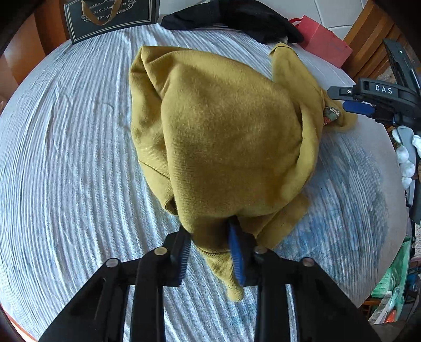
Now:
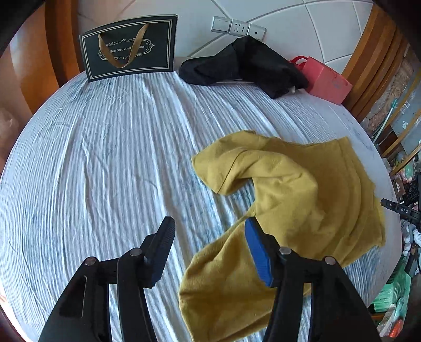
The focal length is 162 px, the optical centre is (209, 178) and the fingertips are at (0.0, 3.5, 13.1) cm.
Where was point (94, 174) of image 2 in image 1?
[59, 109]
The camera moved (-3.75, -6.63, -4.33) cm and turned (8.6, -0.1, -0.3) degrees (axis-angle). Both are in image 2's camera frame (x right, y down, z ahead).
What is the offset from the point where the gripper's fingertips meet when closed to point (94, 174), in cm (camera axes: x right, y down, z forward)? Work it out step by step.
Same point in image 1: (59, 109)
Lens distortion: too large to triangulate
Depth by eye ≈ 18.5 cm
Right of the camera ≈ -16.1 cm
Down from the camera ≈ -0.7 cm
Offset = (right, down, depth) - fingertips = (-16.1, -0.7, 18.5) - (0.0, 3.5, 13.1) = (-16.1, -4.2, 5.4) cm
Between the fingers? no
